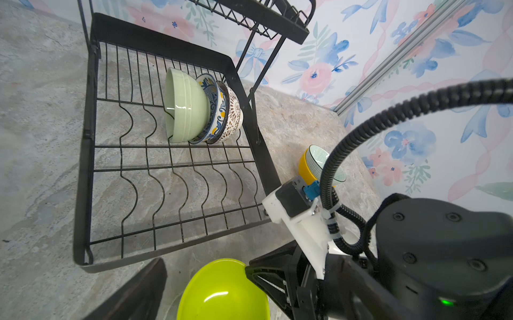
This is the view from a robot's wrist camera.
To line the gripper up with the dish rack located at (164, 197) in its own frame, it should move 140 millimetres to the left and 87 millimetres down.
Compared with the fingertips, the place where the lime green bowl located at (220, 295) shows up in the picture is lower.
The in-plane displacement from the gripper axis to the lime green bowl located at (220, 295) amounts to 46 millimetres to the left and 178 millimetres down.
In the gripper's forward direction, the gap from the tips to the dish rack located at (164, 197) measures 169 millimetres.
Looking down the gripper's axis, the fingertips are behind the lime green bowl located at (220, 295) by 82 millimetres.
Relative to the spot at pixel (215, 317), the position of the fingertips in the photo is higher.
